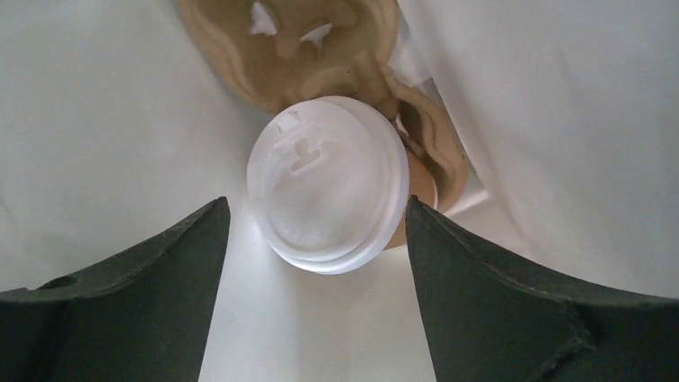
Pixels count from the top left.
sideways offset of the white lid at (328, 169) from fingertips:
right by 0.006 m
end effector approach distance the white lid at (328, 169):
0.033 m
